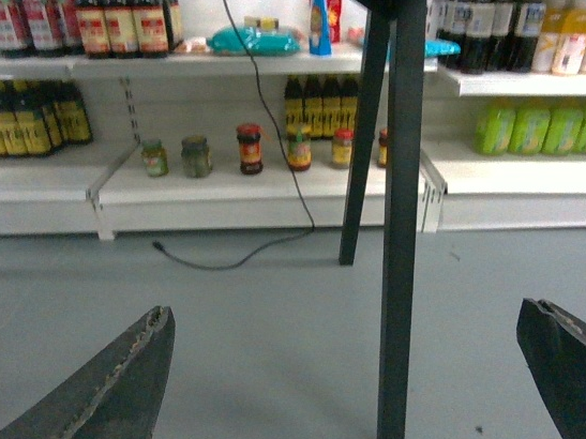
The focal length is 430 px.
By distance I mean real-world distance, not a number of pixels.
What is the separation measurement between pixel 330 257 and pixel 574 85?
772 mm

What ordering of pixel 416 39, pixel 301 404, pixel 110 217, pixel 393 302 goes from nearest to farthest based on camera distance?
pixel 416 39
pixel 393 302
pixel 301 404
pixel 110 217

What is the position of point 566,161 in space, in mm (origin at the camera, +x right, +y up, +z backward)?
(829, 178, -1267)

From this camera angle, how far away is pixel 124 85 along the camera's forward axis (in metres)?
1.398

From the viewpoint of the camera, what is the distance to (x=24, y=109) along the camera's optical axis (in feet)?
4.182

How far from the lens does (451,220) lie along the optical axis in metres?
1.247

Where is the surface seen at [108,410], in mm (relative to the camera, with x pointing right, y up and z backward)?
(-31, -32, -73)

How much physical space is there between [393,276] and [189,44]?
3.076ft

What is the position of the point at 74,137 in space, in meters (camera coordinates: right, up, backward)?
(-0.731, 0.275, -1.444)

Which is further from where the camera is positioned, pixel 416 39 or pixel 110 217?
pixel 110 217

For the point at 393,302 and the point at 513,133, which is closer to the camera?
the point at 393,302

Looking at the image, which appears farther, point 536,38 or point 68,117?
point 68,117

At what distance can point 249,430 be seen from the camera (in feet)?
2.377

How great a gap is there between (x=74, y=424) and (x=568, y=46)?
4.478ft

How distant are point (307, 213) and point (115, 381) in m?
1.160

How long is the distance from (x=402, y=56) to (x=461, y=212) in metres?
0.878

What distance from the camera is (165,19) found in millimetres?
1088

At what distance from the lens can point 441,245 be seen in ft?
3.960

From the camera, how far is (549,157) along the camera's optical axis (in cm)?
129.6

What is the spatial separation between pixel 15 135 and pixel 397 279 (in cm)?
128.7

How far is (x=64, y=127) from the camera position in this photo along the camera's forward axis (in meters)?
1.421

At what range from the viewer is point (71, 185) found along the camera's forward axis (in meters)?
1.198

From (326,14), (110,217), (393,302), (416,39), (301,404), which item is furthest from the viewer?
(110,217)
